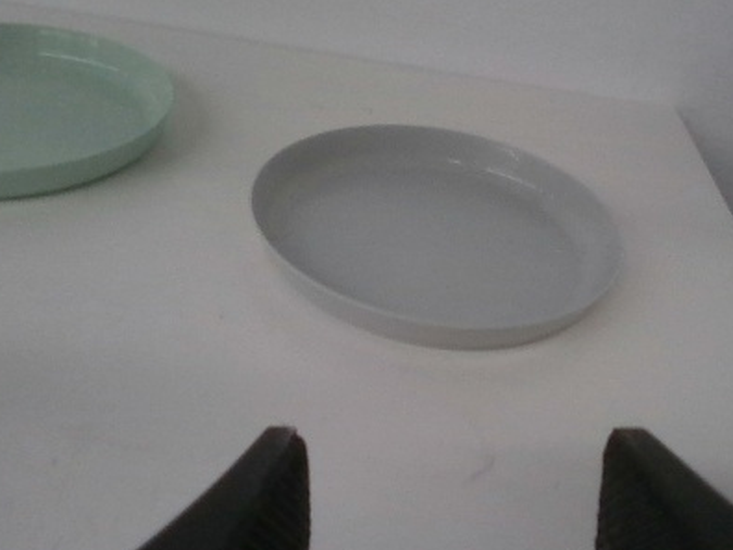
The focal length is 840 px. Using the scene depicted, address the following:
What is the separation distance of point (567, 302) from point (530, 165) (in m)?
0.116

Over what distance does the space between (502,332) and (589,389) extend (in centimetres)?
4.5

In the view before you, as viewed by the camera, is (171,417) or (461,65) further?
(461,65)

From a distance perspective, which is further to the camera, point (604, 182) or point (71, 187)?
point (604, 182)

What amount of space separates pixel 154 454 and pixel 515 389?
14.7cm

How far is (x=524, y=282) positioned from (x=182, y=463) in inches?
7.64

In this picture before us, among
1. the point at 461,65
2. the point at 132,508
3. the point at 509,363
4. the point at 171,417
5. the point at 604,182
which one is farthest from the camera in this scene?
the point at 461,65

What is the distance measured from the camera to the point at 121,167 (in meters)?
0.451

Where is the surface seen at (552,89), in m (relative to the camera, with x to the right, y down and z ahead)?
(0.141, -0.140, 0.625)

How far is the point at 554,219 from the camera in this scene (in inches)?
18.38

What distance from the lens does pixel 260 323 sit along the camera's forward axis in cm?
36.5

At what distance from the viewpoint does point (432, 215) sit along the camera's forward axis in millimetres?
452

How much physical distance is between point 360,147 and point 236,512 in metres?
0.420

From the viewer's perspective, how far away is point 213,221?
1.387ft

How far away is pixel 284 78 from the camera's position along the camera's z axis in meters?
0.571

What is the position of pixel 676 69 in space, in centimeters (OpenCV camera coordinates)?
(23.0, -15.3, 60.9)

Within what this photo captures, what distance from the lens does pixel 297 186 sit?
1.505 ft

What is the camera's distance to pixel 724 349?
0.393m

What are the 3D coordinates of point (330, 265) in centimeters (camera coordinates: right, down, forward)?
(-1.7, -0.4, 40.5)

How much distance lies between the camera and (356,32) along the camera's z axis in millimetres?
613

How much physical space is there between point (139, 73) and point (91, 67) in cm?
3.6

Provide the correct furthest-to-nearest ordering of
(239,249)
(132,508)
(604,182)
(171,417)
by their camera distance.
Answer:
1. (604,182)
2. (239,249)
3. (171,417)
4. (132,508)

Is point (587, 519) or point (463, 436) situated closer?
point (587, 519)
